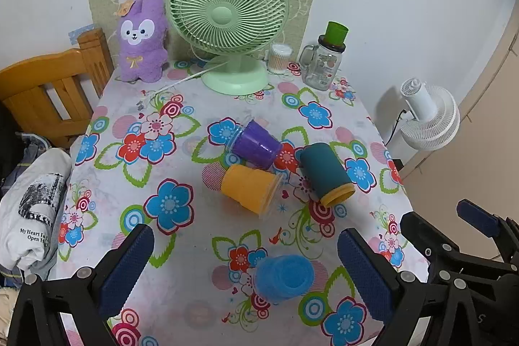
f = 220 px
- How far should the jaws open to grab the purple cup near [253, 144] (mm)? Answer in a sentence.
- The real width of the purple cup near [253, 144] is roughly 75 millimetres.
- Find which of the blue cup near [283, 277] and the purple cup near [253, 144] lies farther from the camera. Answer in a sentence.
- Checking the blue cup near [283, 277] against the purple cup near [253, 144], the farther from the camera turns out to be the purple cup.
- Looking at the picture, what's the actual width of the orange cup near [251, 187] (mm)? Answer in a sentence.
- To grasp the orange cup near [251, 187], the gripper must open about 79 millimetres.
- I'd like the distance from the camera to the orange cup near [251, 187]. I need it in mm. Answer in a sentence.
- The orange cup near [251, 187] appears at a camera distance of 317 millimetres.
